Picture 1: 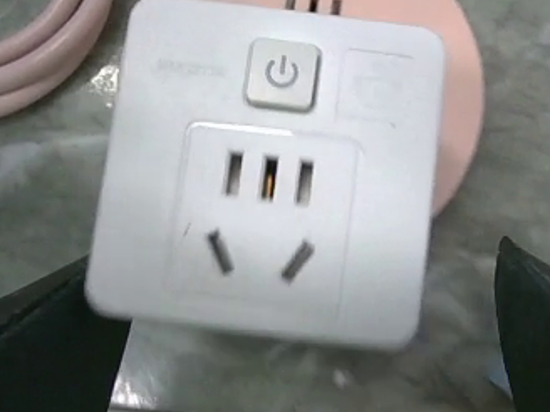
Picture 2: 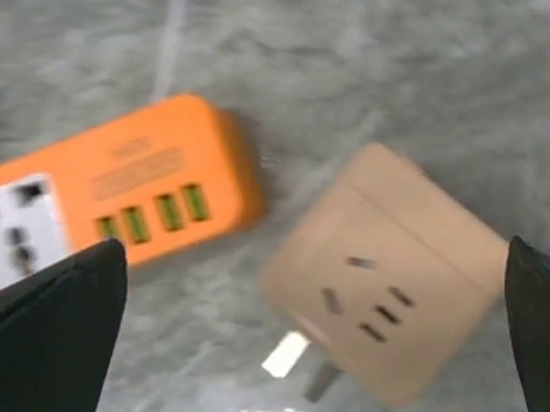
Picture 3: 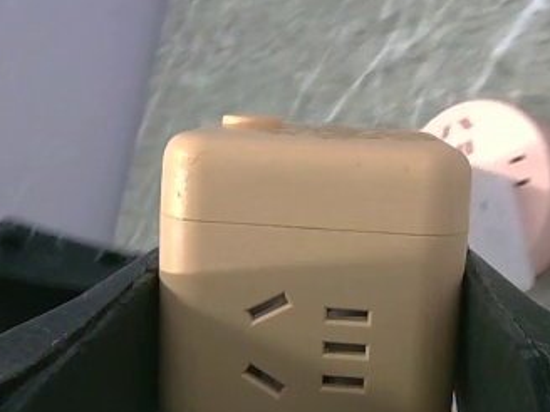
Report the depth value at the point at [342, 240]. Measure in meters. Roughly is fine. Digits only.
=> 0.12
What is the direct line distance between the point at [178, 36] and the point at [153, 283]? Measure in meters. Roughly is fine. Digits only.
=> 0.61
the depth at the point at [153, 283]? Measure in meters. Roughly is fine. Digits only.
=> 0.13
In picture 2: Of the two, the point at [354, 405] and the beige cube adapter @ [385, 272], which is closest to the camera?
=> beige cube adapter @ [385, 272]
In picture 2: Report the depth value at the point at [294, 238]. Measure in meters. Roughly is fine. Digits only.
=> 0.19
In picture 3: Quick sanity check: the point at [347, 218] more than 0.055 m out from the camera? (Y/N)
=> Y
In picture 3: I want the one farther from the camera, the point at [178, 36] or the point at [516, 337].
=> point at [178, 36]
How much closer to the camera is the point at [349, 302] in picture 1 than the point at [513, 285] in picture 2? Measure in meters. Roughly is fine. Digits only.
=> 0.03
